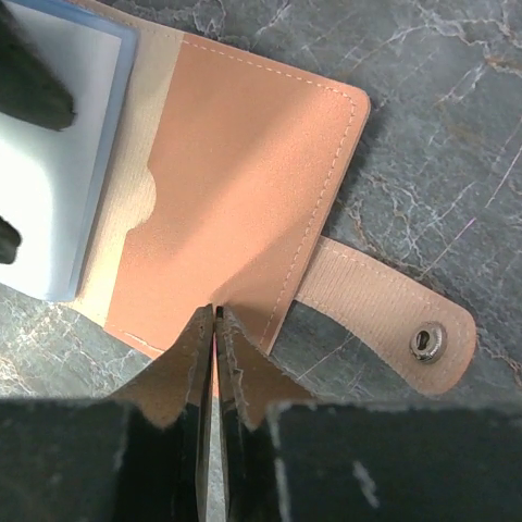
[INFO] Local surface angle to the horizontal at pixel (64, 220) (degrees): 32
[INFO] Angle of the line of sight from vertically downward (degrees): 20
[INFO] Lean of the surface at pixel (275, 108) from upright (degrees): 90
